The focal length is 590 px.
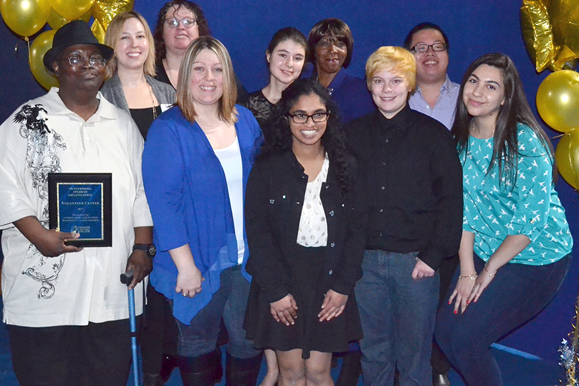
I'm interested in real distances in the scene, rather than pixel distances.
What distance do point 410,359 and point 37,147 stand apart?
6.63 ft

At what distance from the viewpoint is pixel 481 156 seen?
2967 mm

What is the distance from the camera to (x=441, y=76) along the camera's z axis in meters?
3.69

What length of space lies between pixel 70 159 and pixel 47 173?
0.38 ft

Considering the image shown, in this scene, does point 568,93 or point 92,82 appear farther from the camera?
point 568,93

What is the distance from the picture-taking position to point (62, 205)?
8.60 feet

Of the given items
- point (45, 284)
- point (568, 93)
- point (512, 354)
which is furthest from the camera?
point (512, 354)

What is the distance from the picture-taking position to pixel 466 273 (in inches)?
120

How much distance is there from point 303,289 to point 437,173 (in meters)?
0.86

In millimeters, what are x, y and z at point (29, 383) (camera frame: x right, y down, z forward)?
(-1161, 853, 2633)

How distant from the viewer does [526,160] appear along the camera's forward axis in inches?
111

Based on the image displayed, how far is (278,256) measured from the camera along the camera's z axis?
2791 millimetres

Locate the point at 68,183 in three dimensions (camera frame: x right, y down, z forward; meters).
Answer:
(-0.98, -0.04, 2.60)

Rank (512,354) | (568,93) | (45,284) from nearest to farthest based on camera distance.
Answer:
1. (45,284)
2. (568,93)
3. (512,354)

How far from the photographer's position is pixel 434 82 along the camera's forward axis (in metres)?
3.71

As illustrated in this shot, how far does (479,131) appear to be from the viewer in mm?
3012

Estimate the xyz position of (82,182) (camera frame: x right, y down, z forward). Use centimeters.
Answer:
(-92, -5, 261)

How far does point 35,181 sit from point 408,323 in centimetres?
187

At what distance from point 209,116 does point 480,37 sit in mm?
2408

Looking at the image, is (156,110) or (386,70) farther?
(156,110)

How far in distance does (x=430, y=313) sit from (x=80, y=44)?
82.2 inches

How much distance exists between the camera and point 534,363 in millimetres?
4273
